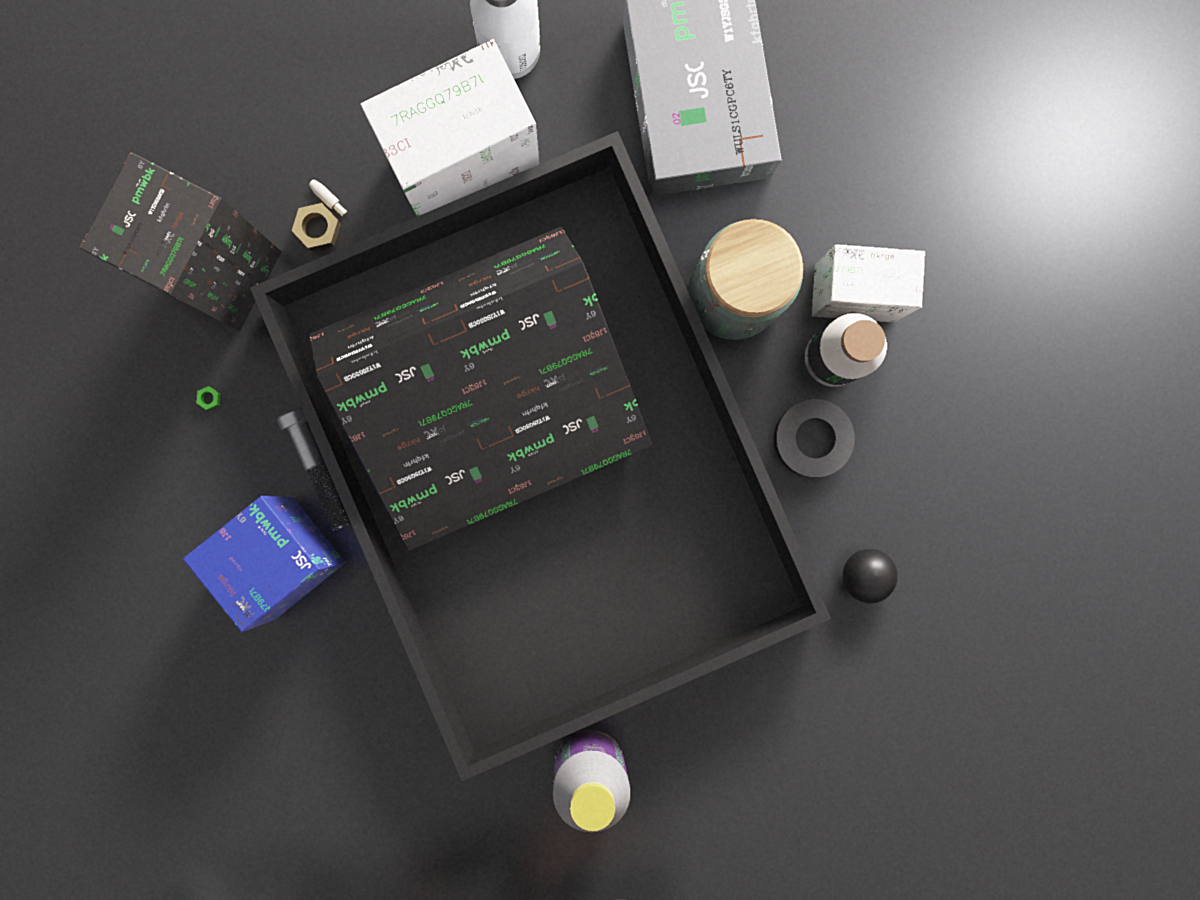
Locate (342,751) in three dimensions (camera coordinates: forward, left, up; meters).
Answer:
(1.173, 0.203, -0.238)

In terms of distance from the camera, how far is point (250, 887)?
116.7cm

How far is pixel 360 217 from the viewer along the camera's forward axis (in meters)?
1.189

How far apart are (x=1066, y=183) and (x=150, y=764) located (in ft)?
2.843

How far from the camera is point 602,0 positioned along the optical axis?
1.199 meters

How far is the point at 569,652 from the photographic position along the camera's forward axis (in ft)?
3.860

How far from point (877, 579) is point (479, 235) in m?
0.414

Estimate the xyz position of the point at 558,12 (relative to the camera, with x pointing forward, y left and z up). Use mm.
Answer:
(1198, 33, 353)

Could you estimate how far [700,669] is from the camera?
3.629ft

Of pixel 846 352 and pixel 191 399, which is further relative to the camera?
pixel 191 399

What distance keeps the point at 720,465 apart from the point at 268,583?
36.5cm

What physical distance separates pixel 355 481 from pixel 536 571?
0.159 metres

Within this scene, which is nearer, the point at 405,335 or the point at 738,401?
the point at 405,335

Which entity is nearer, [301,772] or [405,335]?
[405,335]

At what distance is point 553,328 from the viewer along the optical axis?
1.058 meters

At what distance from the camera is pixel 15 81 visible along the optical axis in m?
1.187

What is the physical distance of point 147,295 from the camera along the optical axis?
3.882 ft
